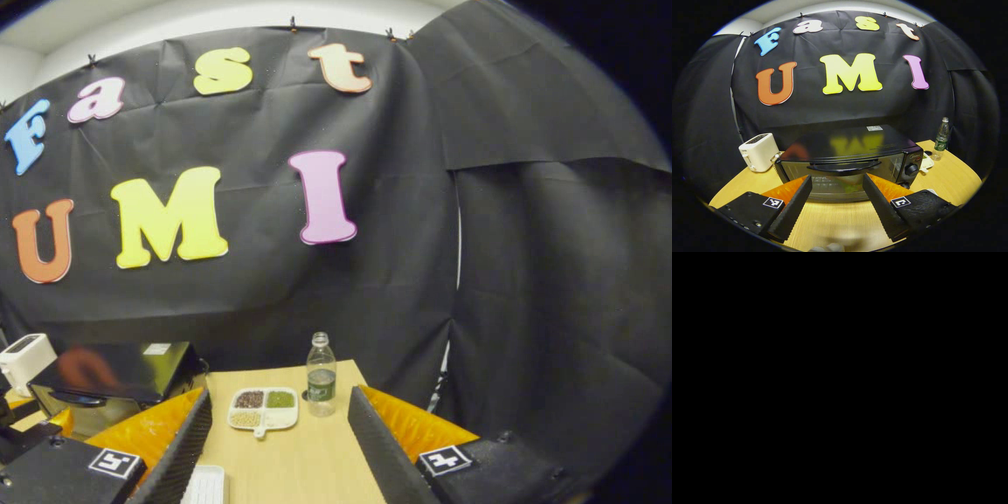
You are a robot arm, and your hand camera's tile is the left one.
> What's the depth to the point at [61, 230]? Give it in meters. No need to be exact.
I'd estimate 0.58 m.
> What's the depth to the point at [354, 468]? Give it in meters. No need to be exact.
I'd estimate 0.36 m.
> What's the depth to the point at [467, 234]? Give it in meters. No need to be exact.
I'd estimate 0.79 m.
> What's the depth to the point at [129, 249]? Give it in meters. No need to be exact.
I'd estimate 0.66 m.
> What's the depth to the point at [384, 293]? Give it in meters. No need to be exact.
I'd estimate 0.84 m.
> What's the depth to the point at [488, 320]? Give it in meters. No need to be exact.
I'd estimate 0.72 m.
